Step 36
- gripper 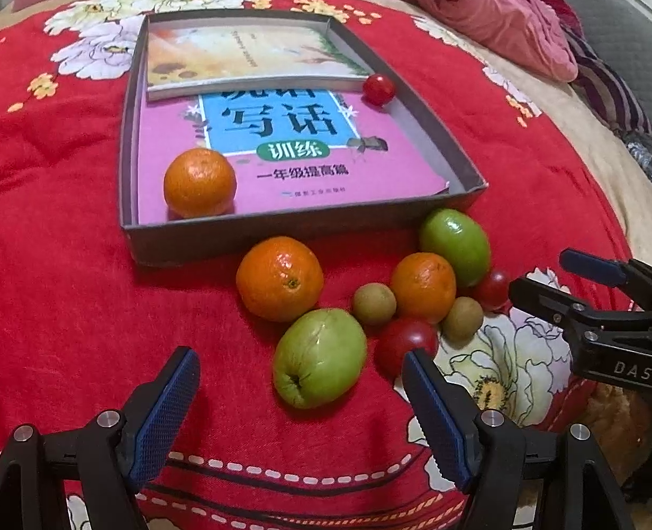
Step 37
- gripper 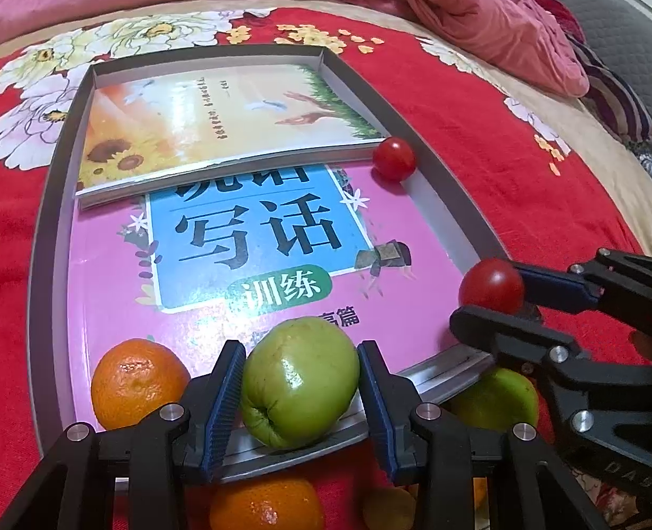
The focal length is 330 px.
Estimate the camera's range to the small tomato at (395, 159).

20.0 cm.

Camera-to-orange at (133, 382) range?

8.6 cm.

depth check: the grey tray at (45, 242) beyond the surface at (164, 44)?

No.

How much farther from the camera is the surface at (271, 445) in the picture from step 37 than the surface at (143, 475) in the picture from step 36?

3.2 cm.

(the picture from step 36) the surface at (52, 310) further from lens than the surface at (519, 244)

No.

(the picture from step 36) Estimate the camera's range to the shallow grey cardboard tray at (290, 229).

16.3 cm.

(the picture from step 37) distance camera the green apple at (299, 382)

9.2 cm.

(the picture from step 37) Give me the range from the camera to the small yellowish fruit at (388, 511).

10.4 cm.

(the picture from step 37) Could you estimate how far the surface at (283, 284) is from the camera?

15.4 cm.

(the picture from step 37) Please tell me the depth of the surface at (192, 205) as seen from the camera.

16.5 cm.

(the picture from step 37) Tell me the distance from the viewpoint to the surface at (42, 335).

9.0 cm.

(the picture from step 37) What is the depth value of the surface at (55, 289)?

11.1 cm.

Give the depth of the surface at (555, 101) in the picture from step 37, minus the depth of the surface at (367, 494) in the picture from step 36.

40.6 cm.

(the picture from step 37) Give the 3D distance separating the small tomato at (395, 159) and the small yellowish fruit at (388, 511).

19.5 cm.

